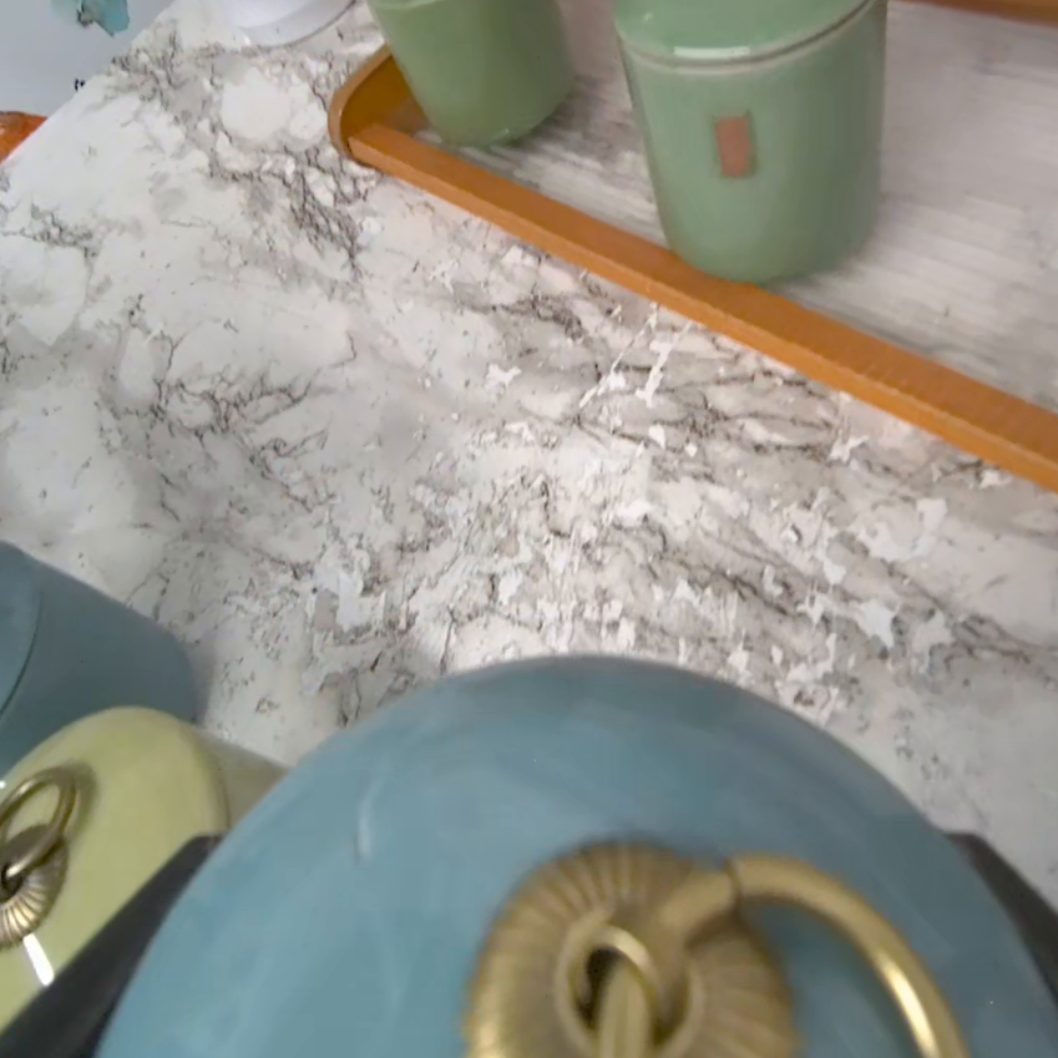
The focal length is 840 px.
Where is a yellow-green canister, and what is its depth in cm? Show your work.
Pixel: (749, 1)
Edge pixels: (627, 82), (884, 88)
Apparent size = sqrt((884 - 627)^2 + (88 - 82)^2) = 257 px
Actual size ≈ 7.4 cm
Depth = focal length * actual size / apparent size = 840 * 7.4 / 257 = 24.2 cm
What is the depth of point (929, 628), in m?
0.232
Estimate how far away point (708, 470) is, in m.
0.280
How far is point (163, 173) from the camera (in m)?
0.500
